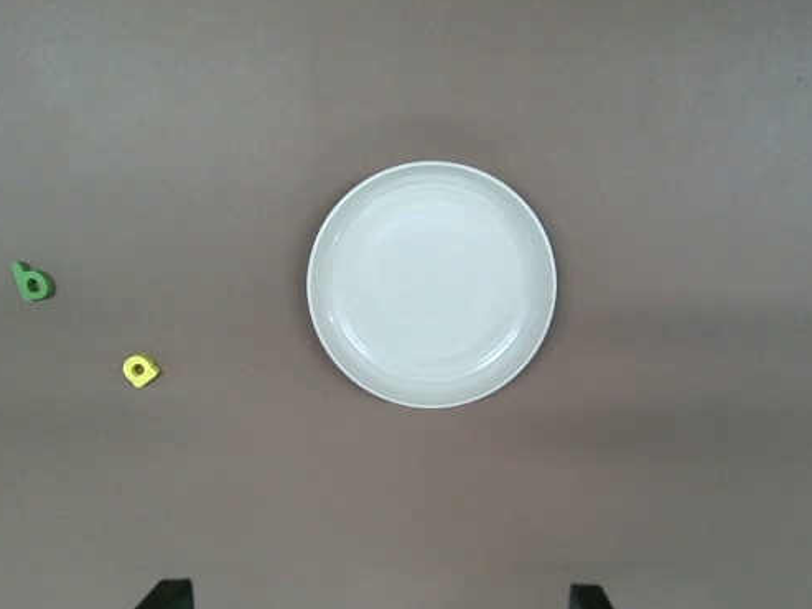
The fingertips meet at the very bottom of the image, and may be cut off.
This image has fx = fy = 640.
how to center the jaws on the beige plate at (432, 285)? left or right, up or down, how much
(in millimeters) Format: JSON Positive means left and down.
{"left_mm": -17, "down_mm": -84}
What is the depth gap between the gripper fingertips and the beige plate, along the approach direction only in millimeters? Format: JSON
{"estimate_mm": 374}
